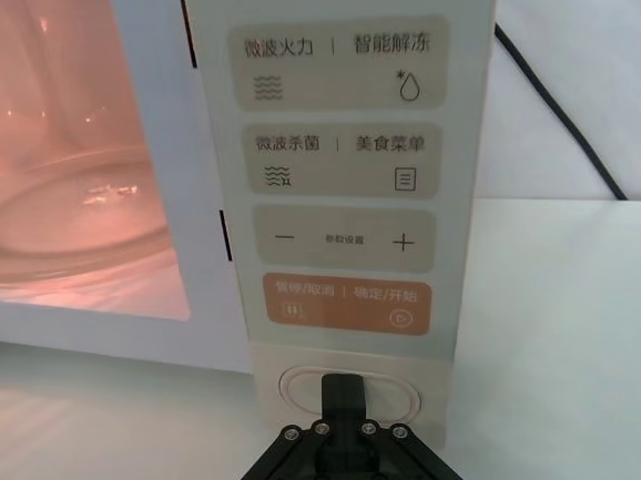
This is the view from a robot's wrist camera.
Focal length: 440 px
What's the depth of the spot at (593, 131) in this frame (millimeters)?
It's about 380 millimeters away.
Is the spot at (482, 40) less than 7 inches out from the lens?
yep
